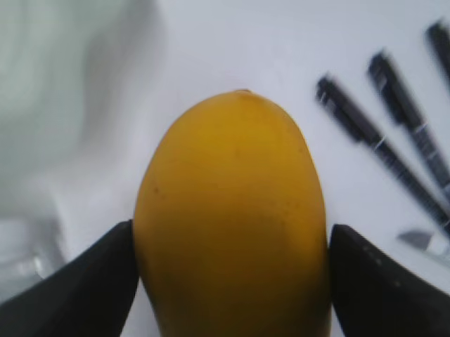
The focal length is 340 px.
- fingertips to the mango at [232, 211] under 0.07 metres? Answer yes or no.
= yes
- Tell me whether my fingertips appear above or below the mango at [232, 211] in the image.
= below
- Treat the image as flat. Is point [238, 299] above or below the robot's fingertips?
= below
